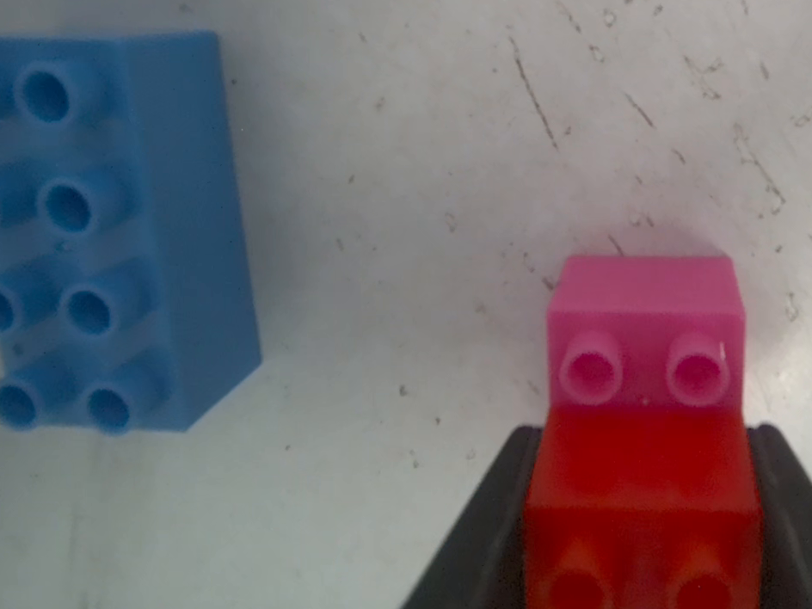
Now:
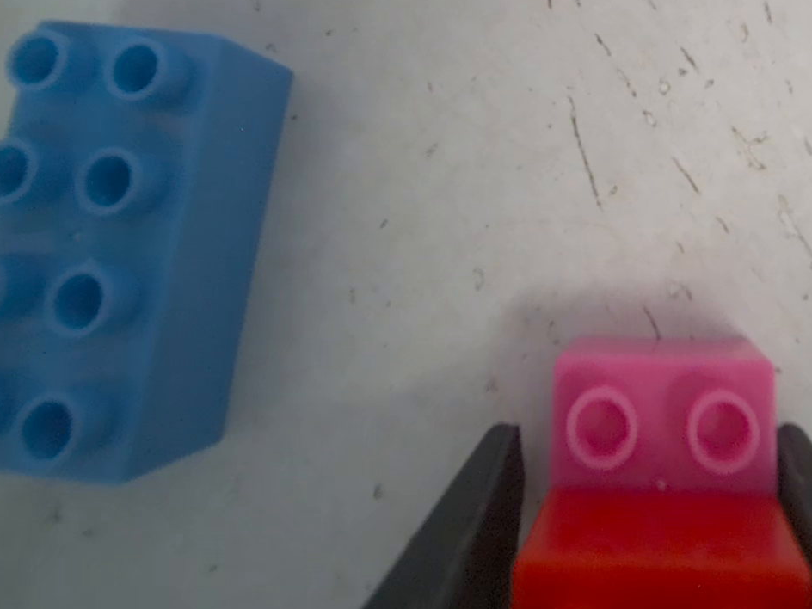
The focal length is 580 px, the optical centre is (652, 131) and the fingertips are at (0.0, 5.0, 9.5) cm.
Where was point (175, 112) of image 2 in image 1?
[107, 119]
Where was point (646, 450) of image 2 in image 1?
[629, 385]
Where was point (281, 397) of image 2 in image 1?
[301, 327]
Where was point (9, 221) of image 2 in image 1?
out of view
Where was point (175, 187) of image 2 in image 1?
[136, 198]
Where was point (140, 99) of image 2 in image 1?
[65, 126]
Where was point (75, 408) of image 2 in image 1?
[123, 392]
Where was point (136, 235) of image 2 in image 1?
[118, 239]
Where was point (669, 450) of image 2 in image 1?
[650, 384]
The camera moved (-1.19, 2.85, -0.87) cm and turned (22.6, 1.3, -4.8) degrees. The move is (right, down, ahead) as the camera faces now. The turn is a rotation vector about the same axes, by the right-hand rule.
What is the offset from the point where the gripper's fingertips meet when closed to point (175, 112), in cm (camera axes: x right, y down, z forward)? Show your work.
In image 1: (107, 119)
Lens distortion: small
Corrected for the turn = (107, 119) rotated by (-22.6, -1.3, 4.8) degrees = (42, 308)
Disparity in y = 308 − 112 = 196 px
Pixels from centre = 308 − 131 = 177 px
Depth = (focal length × move down − pixels from centre × move ahead) / disparity = (580 × 2.85 − 177 × (-0.87)) / 196 = (1653 − (-153.99)) / 196 = 1806.99 / 196 = 9.2 cm
Right of the camera = (x − centre x) × depth / focal length = (175 − 652) × 9.2 / 580 = -7.6 cm
Down from the camera = (y − centre y) × depth / focal length = (112 − 131) × 9.2 / 580 = -0.3 cm
From the fingertips = (right, down, depth) − fingertips = (-7.6, -0.3, 9.2) − (0.0, 5.0, 9.5) = (-7.6, -5.3, -0.3) cm
If I closed now, would that point be between the fingertips? no
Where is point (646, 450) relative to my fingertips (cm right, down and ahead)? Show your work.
In image 1: (629, 385)
Lens distortion: small
Corrected for the turn = (629, 385) rotated by (-22.6, -1.3, 4.8) degrees = (566, 733)
Disparity in y = 733 − 450 = 283 px
Pixels from centre = 733 − 131 = 602 px
Depth = (focal length × move down − pixels from centre × move ahead) / disparity = (580 × 2.85 − 602 × (-0.87)) / 283 = (1653 − (-523.74)) / 283 = 2176.74 / 283 = 7.7 cm
Right of the camera ≈ -0.1 cm
Down from the camera ≈ 4.0 cm
From the fingertips = (right, down, depth) − fingertips = (-0.1, 4.0, 7.7) − (0.0, 5.0, 9.5) = (-0.1, -1.0, -1.8) cm
If I closed now, would that point be between the fingertips? no
